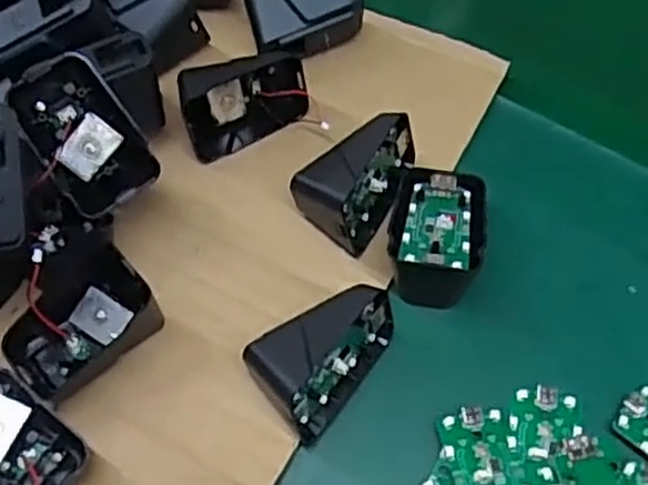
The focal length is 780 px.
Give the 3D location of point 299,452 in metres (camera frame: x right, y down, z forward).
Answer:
(-0.011, 0.094, 0.350)

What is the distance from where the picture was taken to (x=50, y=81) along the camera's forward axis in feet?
1.198

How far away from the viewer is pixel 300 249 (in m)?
0.397

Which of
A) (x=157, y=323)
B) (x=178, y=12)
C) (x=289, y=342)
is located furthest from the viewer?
(x=178, y=12)

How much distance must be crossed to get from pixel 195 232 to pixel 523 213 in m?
0.171

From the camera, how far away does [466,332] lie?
0.372m

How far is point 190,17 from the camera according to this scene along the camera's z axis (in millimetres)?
439

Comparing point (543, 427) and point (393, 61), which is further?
point (393, 61)

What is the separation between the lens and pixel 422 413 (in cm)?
35.2

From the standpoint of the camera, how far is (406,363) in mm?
365

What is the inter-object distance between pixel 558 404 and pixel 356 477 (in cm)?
9.7

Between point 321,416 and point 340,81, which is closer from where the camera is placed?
point 321,416

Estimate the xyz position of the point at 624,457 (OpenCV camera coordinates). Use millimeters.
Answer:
(130, 93, 336)

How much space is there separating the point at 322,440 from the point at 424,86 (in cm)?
20.8

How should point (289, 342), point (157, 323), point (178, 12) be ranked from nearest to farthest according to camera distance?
1. point (289, 342)
2. point (157, 323)
3. point (178, 12)

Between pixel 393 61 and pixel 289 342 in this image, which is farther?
pixel 393 61

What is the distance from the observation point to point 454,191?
39.0cm

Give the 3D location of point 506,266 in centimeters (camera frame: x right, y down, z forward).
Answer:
(9.1, 1.2, 38.6)

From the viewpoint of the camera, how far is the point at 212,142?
0.429 metres

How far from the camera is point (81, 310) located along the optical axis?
36.3 cm

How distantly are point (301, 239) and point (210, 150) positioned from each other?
0.076 meters

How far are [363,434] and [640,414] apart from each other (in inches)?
4.84

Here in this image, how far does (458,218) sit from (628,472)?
0.135 m
